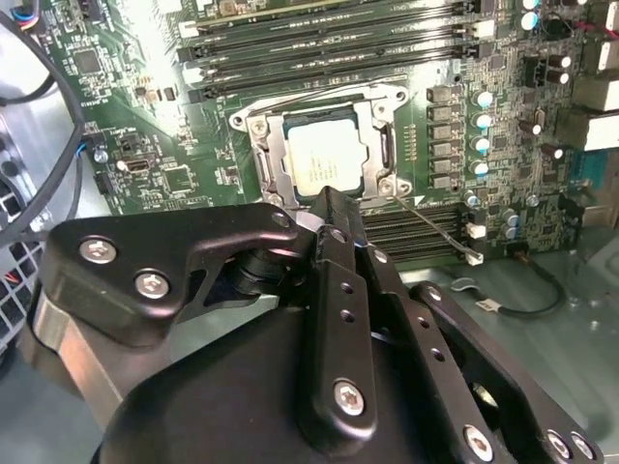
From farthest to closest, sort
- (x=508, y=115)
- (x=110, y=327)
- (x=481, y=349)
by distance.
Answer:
(x=508, y=115), (x=481, y=349), (x=110, y=327)

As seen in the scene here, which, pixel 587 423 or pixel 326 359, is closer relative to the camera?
pixel 326 359

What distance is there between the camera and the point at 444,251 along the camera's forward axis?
264 mm

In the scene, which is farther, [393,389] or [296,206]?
[296,206]

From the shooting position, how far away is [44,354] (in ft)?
0.251

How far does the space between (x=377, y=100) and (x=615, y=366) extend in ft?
0.594

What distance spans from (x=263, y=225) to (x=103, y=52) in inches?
6.79

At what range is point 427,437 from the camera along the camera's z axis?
6.9 centimetres

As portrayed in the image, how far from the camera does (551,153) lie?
0.225 m

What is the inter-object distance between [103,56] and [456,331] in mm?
223

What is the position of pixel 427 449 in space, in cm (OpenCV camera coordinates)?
(2.1, 3.9, 6.8)

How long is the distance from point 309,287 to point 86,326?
49mm

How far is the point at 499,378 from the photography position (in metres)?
0.094

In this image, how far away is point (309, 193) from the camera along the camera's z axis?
238mm

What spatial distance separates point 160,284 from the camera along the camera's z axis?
0.232ft

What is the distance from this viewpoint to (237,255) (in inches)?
4.26

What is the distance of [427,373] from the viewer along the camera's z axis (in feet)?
0.252

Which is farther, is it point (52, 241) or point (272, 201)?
point (272, 201)

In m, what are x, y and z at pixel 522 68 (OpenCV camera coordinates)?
(0.120, -0.091, 0.212)

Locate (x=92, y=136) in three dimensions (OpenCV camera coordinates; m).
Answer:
(-0.131, -0.057, 0.230)

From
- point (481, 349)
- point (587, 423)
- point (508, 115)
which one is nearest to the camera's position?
point (481, 349)

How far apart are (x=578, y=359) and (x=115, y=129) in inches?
11.19

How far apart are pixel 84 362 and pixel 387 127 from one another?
199 mm
